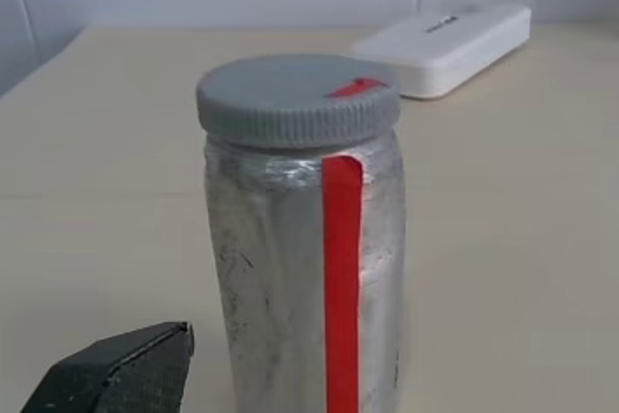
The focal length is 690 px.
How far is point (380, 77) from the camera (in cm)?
15.9
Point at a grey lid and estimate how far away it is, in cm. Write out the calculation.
Location: (291, 102)
Edge pixels: (198, 101), (399, 101)
Apparent size = 399 − 198 = 201 px
Physical size ≈ 4.4 cm
Depth = focal length × physical size / apparent size = 690 × 4.4 / 201 = 15.1 cm
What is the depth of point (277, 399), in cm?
18.1
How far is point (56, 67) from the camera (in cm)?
54.8
